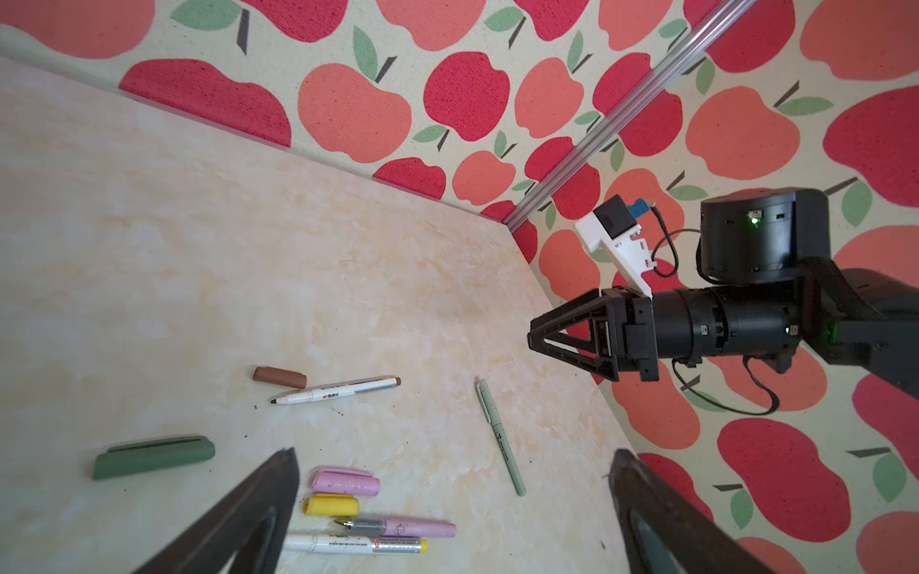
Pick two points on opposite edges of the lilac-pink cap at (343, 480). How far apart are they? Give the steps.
Actual span ≈ 6.0 cm
Opposite edges: (309, 479), (380, 483)
Apparent span = √((380 - 309)² + (483 - 479)²) = 71 px
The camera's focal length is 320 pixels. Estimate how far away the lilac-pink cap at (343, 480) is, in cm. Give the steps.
Distance = focal length · actual span / apparent span = 320 · 6.0 / 71 = 27.0 cm
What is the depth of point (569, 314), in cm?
28.7
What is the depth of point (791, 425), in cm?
55.6
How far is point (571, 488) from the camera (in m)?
0.463
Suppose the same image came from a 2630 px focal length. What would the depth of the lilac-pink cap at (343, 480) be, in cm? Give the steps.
Distance = focal length · actual span / apparent span = 2630 · 6.0 / 71 = 222.3 cm
